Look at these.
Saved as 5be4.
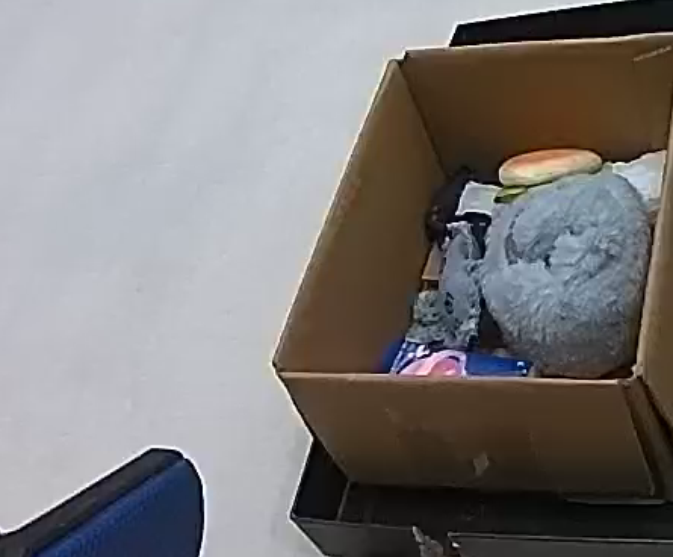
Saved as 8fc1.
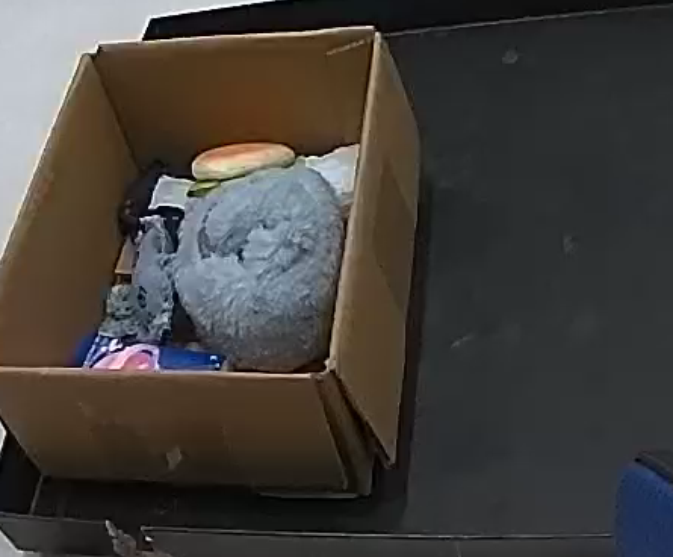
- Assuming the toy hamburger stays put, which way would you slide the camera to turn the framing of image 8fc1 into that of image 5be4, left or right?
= left
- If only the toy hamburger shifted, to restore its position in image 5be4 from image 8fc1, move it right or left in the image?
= right
